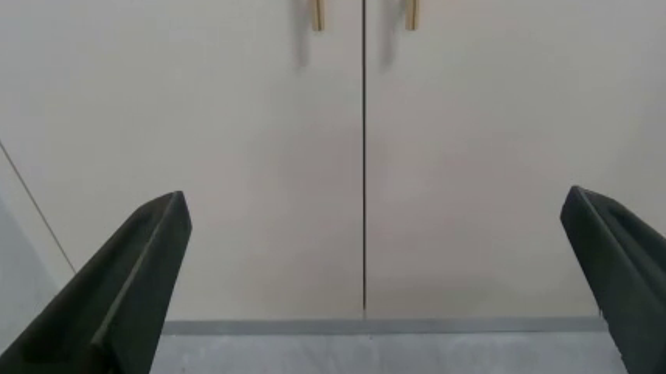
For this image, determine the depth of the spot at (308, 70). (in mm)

roughly 502 mm

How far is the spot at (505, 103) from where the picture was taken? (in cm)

roughly 52 cm

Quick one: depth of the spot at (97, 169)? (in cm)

roughly 58 cm

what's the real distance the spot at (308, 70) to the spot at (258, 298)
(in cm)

roughly 36 cm

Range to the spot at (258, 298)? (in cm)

roughly 72 cm

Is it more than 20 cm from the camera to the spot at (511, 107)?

yes

